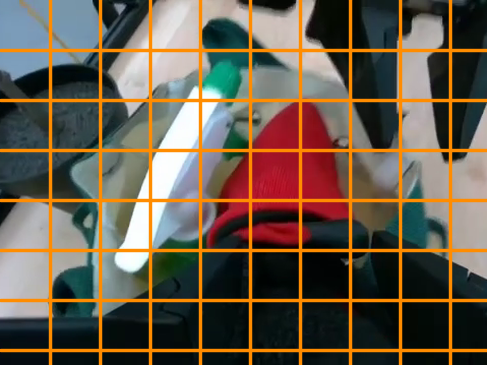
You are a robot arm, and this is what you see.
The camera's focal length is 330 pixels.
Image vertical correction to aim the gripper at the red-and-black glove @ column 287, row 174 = up
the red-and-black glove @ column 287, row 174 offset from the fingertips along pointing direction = 2cm
